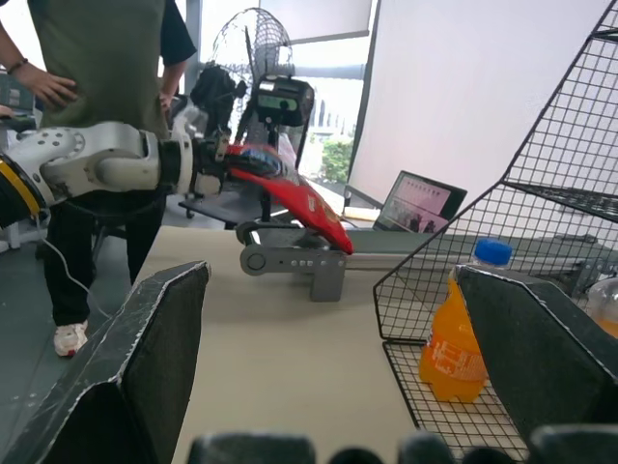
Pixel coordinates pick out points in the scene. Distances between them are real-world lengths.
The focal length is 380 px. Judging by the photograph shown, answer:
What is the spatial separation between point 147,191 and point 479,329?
1.281 ft

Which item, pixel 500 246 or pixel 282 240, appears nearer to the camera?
pixel 500 246

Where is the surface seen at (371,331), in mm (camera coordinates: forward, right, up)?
(447, 76, -117)

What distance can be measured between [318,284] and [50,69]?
3.290 ft

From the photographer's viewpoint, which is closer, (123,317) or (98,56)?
(123,317)

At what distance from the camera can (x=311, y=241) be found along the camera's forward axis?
0.51m

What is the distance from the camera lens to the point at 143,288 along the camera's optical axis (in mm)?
74

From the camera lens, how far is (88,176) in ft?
1.22

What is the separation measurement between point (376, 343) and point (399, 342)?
0.03 m

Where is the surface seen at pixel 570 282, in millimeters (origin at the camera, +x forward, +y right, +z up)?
(639, 444, -88)

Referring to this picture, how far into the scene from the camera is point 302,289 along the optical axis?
1.708 ft

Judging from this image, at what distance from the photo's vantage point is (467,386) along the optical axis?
0.34 metres

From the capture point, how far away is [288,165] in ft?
1.56

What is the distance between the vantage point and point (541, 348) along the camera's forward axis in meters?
0.07

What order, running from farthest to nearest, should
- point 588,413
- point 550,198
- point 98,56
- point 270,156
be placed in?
point 98,56 → point 270,156 → point 550,198 → point 588,413

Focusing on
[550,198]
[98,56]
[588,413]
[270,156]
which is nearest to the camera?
[588,413]

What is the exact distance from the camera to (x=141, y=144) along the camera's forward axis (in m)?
0.40

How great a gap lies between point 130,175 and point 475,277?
36.9 centimetres

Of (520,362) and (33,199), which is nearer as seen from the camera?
(520,362)

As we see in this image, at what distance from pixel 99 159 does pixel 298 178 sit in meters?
0.22

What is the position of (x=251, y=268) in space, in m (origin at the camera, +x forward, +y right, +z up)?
(0.458, -0.065, -0.045)

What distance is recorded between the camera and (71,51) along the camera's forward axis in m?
0.99
